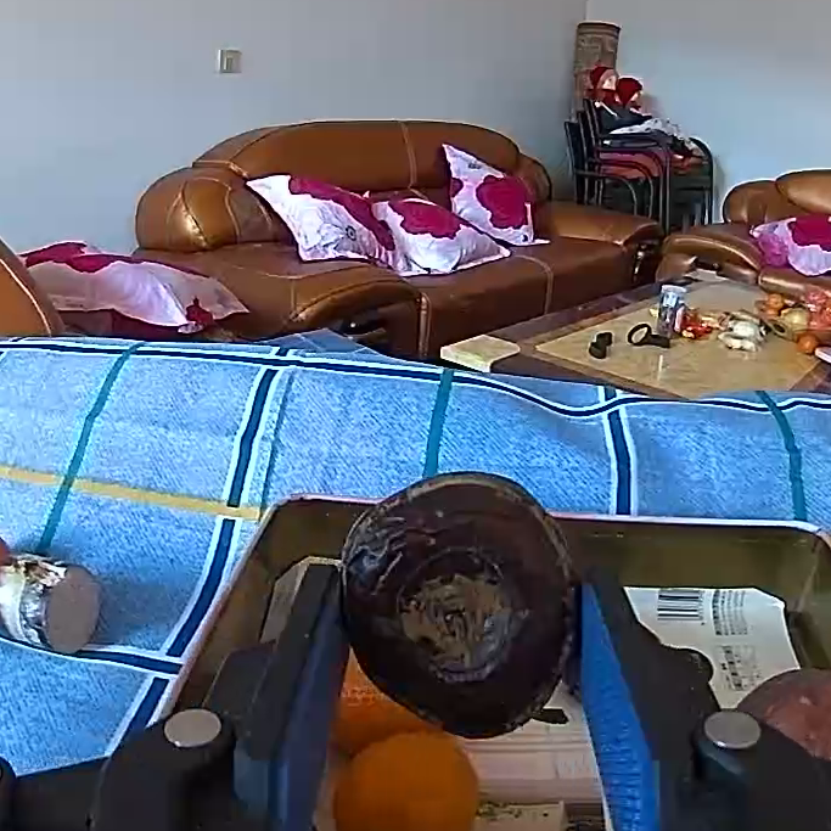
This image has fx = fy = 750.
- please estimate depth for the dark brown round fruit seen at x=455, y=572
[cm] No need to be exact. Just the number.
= 11
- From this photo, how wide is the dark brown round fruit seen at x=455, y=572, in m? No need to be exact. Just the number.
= 0.03
